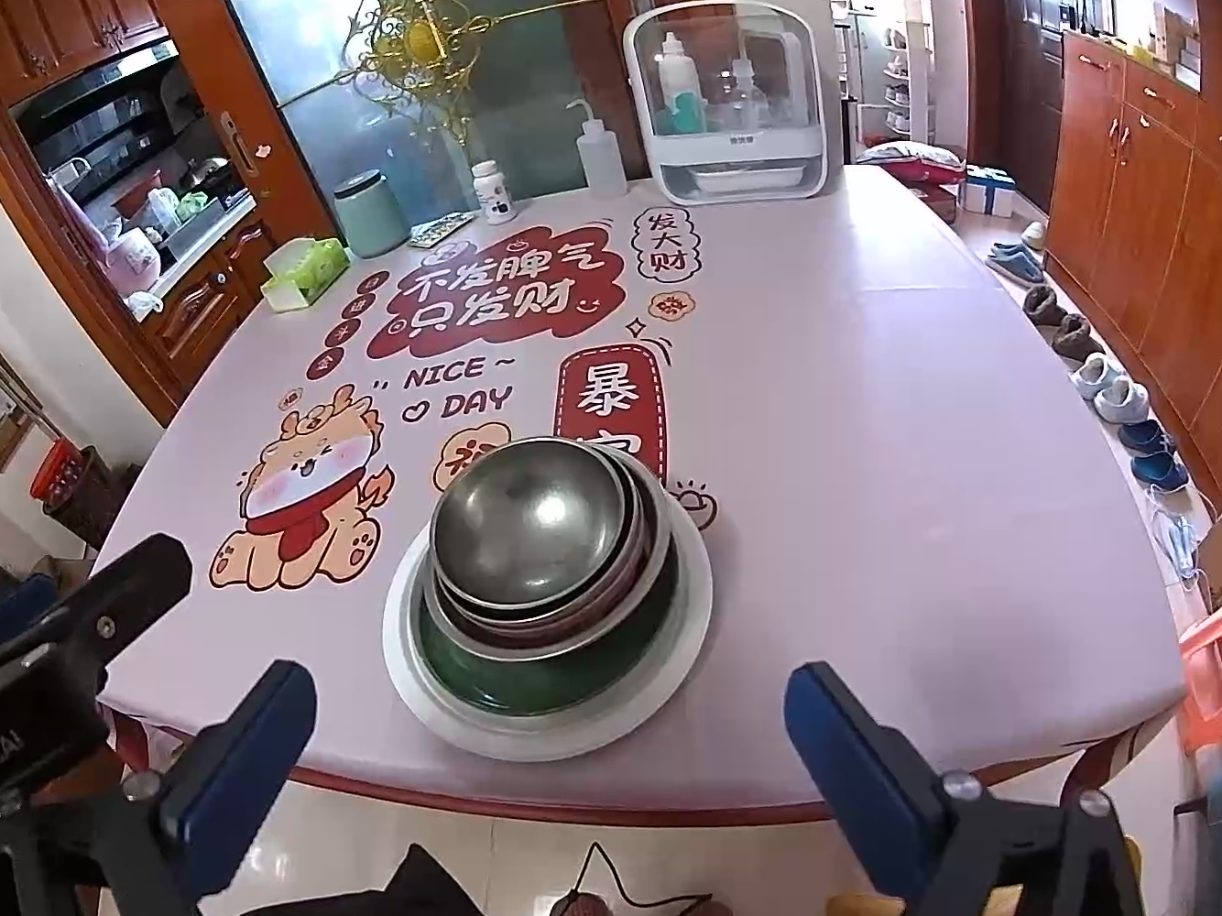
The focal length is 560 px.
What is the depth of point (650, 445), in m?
0.449
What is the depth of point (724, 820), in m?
0.298
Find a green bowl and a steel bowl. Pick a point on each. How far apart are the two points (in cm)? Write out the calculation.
Green bowl: at (525, 687), depth ≈ 29.0 cm
Steel bowl: at (529, 521), depth ≈ 30.8 cm
Offset across the image ≈ 8.9 cm
Depth offset = 30.8 - 29.0 = 1.8 cm
Total distance = sqrt(offset across the image^2 + depth offset^2) = sqrt(8.9^2 + 1.8^2) = 9.1 cm
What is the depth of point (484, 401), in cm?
53.9
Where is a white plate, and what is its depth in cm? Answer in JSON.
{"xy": [571, 733], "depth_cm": 30.2}
